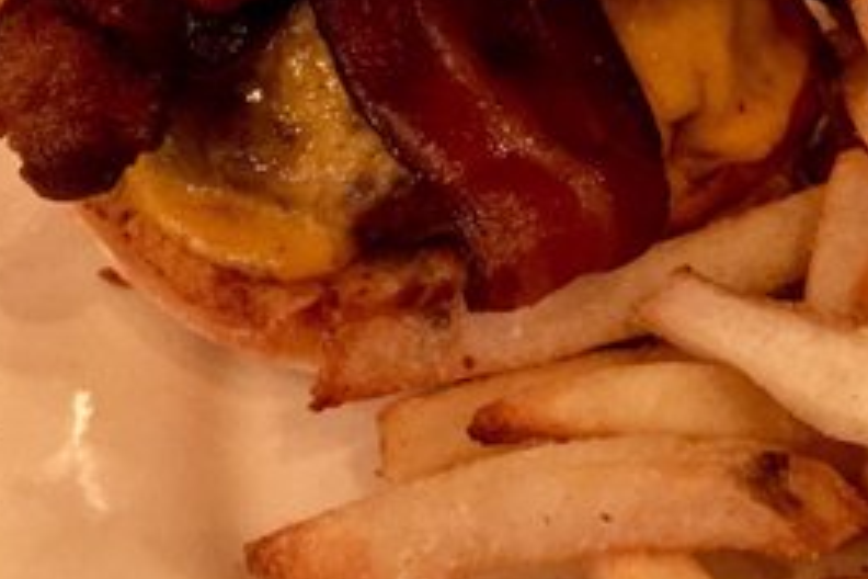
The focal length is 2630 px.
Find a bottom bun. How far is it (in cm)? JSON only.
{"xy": [261, 297], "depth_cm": 34.2}
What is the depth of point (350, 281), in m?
0.342
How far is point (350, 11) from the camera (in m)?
0.335
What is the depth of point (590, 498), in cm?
29.0
